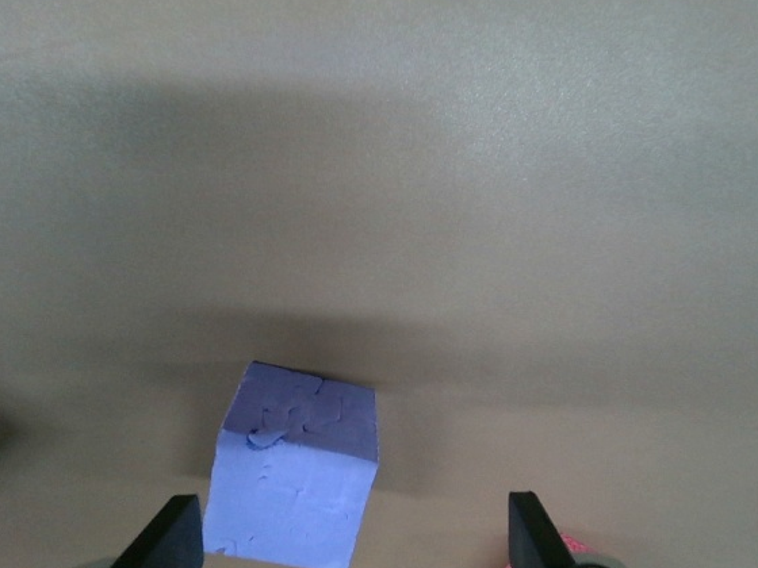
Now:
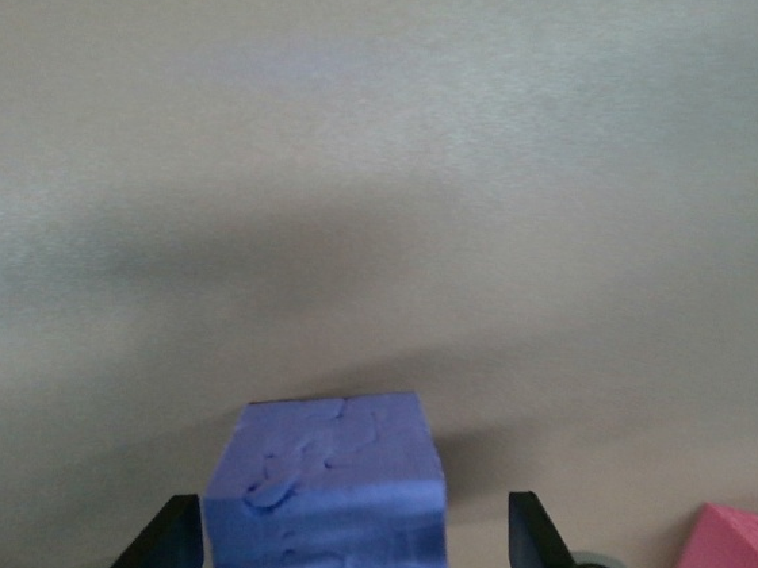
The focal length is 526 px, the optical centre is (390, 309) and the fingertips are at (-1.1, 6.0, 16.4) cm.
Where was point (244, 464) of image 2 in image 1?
[249, 411]
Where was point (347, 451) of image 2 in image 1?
[319, 422]
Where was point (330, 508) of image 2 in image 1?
[300, 459]
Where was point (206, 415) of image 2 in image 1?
[219, 359]
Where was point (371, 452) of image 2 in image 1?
[335, 428]
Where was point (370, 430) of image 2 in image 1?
[337, 411]
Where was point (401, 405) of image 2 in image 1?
[362, 397]
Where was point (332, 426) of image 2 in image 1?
[311, 399]
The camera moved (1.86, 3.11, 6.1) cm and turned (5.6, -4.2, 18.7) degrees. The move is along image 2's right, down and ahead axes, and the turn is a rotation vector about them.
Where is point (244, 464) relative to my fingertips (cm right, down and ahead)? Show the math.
Same point in image 1: (249, 411)
Lens distortion: small
Without the rotation = (249, 411) rotated by (-5.6, 4.2, -18.7) degrees = (334, 497)
Shift in x = 334 - 244 = 90 px
Pixels from centre = 334 - 390 = -56 px
Depth = (focal length × move right - pixels from centre × move ahead) / shift = (526 × 1.86 - (-56) × 6.1) / 90 = (978.36 - (-341.6)) / 90 = 1319.96 / 90 = 14.7 cm
Right of the camera = (x - centre x) × depth / focal length = (244 - 390) × 14.7 / 526 = -4.1 cm
Down from the camera = (y - centre y) × depth / focal length = (464 - 309) × 14.7 / 526 = 4.3 cm
From the fingertips = (right, down, depth) - fingertips = (-4.1, 4.3, 14.7) - (-1.1, 6.0, 16.4) = (-3.0, -1.7, -1.7) cm
Would the fingertips close on that exact spot? no
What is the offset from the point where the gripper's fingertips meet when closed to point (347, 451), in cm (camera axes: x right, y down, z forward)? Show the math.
Same point in image 1: (319, 422)
Lens distortion: small
Without the rotation = (319, 422) rotated by (-5.6, 4.2, -18.7) degrees = (405, 487)
Shift in x = 405 - 347 = 58 px
Pixels from centre = 405 - 390 = 15 px
Depth = (focal length × move right - pixels from centre × move ahead) / shift = (526 × 1.86 - 15 × 6.1) / 58 = (978.36 - 91.5) / 58 = 886.86 / 58 = 15.3 cm
Right of the camera = (x - centre x) × depth / focal length = (347 - 390) × 15.3 / 526 = -1.3 cm
Down from the camera = (y - centre y) × depth / focal length = (451 - 309) × 15.3 / 526 = 4.1 cm
From the fingertips = (right, down, depth) - fingertips = (-1.3, 4.1, 15.3) - (-1.1, 6.0, 16.4) = (-0.2, -1.9, -1.1) cm
Would the fingertips close on that exact spot? no
